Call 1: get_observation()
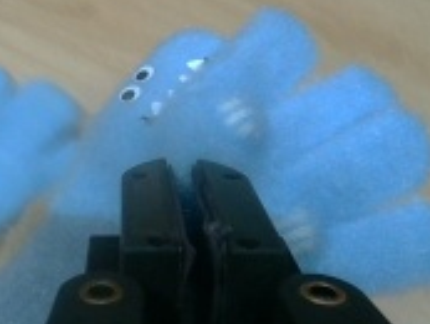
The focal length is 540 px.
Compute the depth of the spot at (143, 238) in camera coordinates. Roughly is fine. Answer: 8 cm
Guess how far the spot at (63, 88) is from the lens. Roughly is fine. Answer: 23 cm
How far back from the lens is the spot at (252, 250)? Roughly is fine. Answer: 8 cm
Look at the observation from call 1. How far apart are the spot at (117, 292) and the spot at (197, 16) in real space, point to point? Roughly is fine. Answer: 21 cm
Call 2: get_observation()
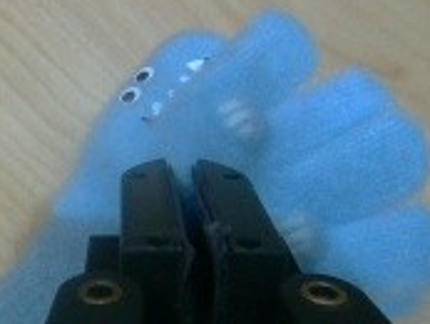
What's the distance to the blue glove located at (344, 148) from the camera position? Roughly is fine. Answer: 18 cm
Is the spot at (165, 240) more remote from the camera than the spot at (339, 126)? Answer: No
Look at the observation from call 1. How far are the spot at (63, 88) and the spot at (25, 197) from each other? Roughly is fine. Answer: 6 cm
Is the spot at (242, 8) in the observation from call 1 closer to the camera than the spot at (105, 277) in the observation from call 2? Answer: No
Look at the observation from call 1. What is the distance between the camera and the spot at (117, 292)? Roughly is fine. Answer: 7 cm
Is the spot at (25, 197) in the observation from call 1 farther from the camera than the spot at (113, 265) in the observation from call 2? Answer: Yes
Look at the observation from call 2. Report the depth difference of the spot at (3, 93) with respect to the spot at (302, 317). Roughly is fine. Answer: 13 cm
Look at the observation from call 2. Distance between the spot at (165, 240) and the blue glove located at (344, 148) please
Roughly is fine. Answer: 11 cm
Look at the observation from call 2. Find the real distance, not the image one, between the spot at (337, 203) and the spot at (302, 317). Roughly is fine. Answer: 11 cm
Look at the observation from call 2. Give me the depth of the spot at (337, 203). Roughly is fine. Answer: 18 cm
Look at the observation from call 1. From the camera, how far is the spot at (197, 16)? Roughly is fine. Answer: 27 cm
